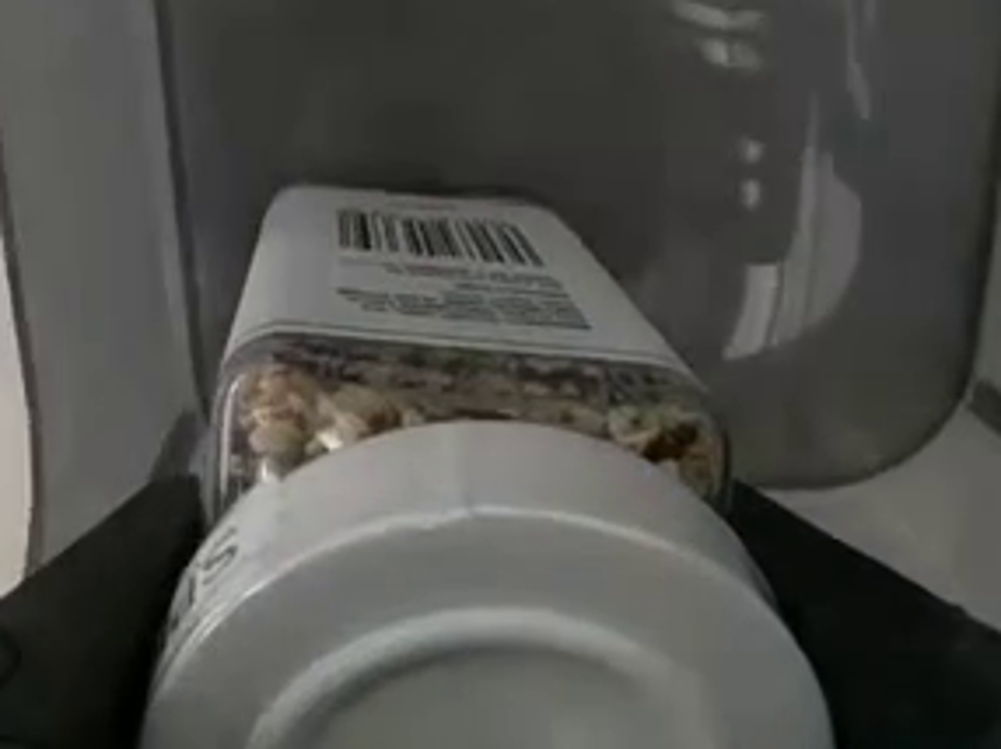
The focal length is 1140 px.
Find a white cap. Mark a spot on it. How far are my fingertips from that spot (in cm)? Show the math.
Where the fingertips would meet: at (442, 537), depth ≈ 11.0 cm
White cap: at (488, 747), depth ≈ 6.7 cm
Ahead = object depth − fingertip depth = 6.7 − 11.0 = -4.3 cm
Right of the fingertips ≈ -0.1 cm
Down from the fingertips ≈ 0.5 cm
Straight-line distance = √(ahead² + right² + down²) = √((-4.3)² + (-0.1)² + 0.5²) = 4.3 cm
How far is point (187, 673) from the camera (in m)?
0.066
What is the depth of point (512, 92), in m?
0.158
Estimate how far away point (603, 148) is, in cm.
15.9
